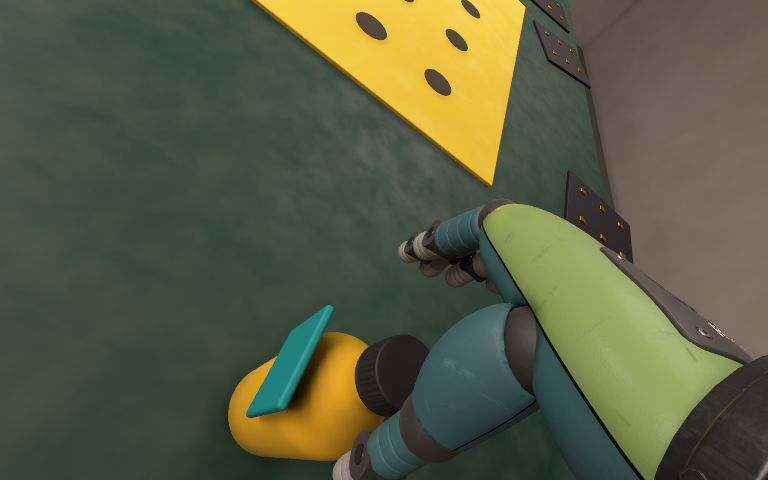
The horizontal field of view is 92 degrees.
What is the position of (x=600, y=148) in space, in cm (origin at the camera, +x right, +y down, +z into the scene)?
(187.9, -79.4, 322.3)

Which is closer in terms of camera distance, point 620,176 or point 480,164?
point 480,164

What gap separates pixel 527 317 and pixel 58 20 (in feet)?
1.589

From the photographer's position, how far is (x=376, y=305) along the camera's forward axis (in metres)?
0.401

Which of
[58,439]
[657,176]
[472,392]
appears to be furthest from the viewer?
[657,176]

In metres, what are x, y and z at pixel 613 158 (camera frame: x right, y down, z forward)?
(1.906, -0.677, 3.085)

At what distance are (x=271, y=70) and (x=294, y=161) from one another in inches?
5.35

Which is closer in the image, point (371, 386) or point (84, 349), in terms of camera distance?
point (371, 386)

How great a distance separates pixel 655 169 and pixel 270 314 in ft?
10.445

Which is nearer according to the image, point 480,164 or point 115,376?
point 115,376

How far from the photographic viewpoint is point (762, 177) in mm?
2070

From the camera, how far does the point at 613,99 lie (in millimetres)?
3430

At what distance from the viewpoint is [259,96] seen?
439 millimetres

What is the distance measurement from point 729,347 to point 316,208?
373 mm

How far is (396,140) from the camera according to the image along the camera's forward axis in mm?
539

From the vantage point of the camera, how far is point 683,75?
9.428 ft

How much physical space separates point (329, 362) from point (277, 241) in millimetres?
211

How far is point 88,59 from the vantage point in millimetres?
349

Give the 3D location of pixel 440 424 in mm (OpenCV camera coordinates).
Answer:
(16, 52, 105)

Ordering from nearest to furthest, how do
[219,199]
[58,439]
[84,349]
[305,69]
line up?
[58,439] → [84,349] → [219,199] → [305,69]

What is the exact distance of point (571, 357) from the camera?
0.077m

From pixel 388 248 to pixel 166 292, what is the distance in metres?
0.233

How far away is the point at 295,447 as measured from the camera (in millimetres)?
190
